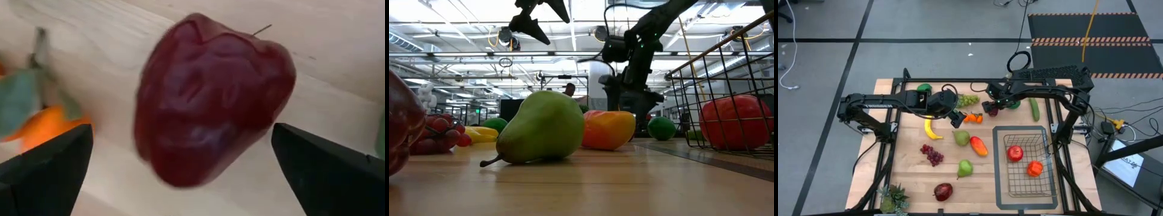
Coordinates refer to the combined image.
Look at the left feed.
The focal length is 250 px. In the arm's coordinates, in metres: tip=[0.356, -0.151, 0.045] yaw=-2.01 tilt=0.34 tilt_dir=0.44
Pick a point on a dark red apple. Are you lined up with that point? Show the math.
Dark red apple: at (213, 97)
Where the gripper would land: (181, 132)
Offset right in the image: about 0.013 m
Offset up in the image: about 0.018 m
Image right, in the arm's axes = (cos(yaw), sin(yaw)) = (cos(-2.01), sin(-2.01)) = (-0.425, -0.905)
Image up, in the arm's axes = (-sin(yaw), cos(yaw)) = (0.905, -0.425)
Move = offset right * image right + offset up * image up = 0.013 * (-0.425, -0.905) + 0.018 * (0.905, -0.425) = (0.011, -0.019) m
Target = tip + move = (0.356, -0.151) + (0.011, -0.019) = (0.367, -0.170) m
Length of the move = sqrt(0.011^2 + (-0.019)^2) = 0.022 m
Lined up (within 0.02 m)? 0.022 >= 0.02, so no
